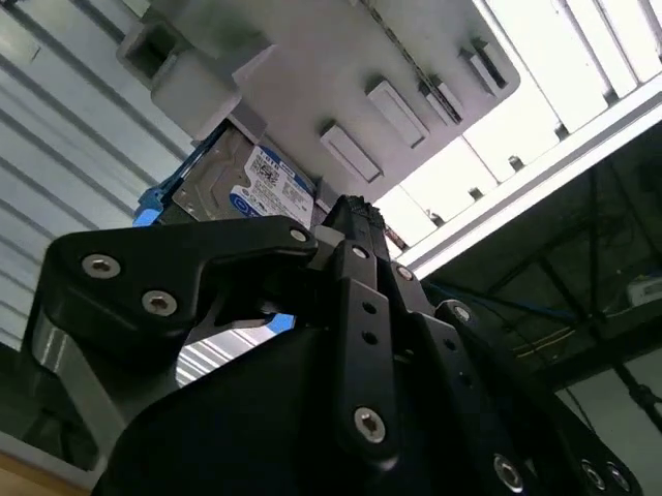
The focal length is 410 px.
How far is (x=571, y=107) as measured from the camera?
0.310 metres

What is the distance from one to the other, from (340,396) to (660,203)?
1535 millimetres

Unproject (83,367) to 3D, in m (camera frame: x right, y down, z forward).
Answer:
(-0.040, 0.020, 0.066)

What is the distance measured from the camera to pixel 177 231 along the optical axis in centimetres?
8.9

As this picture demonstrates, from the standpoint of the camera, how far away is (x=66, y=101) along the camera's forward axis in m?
0.316

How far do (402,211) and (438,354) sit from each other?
284 millimetres

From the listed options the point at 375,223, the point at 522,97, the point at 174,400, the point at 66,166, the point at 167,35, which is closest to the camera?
the point at 174,400

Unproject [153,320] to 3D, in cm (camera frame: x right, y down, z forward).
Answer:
(-2.8, 1.2, 6.6)

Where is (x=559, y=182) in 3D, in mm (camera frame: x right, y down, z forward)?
(193, -54, 342)

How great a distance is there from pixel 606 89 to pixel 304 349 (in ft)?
1.101

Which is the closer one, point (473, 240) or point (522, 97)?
point (522, 97)

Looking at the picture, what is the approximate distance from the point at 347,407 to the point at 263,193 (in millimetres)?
207

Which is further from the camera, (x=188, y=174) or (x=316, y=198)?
(x=316, y=198)

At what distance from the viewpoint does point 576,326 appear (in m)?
1.088

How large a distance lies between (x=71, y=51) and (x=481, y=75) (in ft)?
0.961

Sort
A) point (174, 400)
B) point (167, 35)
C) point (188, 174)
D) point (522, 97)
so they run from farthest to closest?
1. point (522, 97)
2. point (167, 35)
3. point (188, 174)
4. point (174, 400)

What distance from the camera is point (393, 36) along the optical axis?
0.918 feet

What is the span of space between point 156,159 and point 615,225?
1387mm

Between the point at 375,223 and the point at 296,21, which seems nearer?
the point at 375,223

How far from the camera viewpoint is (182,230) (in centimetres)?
9.0

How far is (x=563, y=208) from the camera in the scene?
4.065 feet

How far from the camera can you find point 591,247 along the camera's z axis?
3.723 ft

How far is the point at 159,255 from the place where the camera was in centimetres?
8.0
